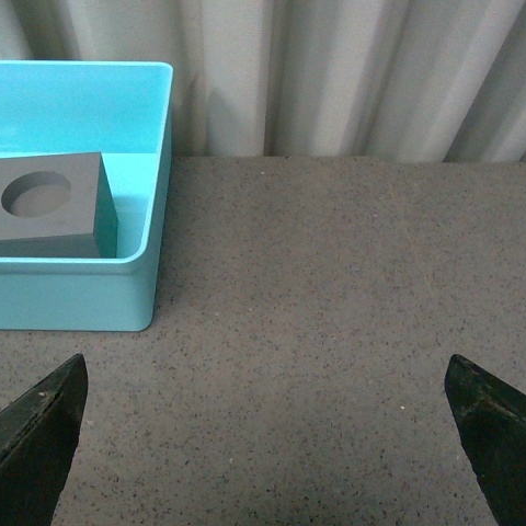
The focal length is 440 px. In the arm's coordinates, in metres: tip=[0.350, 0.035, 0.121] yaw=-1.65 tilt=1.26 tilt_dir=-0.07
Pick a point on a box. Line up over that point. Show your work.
Box: pixel (14, 299)
Spot straight below the gripper: below the picture
Offset right in the picture ~ -0.153 m
Offset up in the picture ~ 0.130 m
Picture right, in the arm's axes = (cos(yaw), sin(yaw)) = (cos(-1.65), sin(-1.65)) = (-0.079, -0.997)
Picture up, in the arm's axes = (-sin(yaw), cos(yaw)) = (0.997, -0.079)
Move = offset right * picture right + offset up * picture up = -0.153 * (-0.079, -0.997) + 0.130 * (0.997, -0.079) = (0.142, 0.142) m
Goal = tip + move = (0.350, 0.035) + (0.142, 0.142) = (0.492, 0.177) m
Length of the move = sqrt(0.142**2 + 0.142**2) = 0.201 m
Lined up before the move (within 0.02 m)? 0.201 >= 0.02, so no
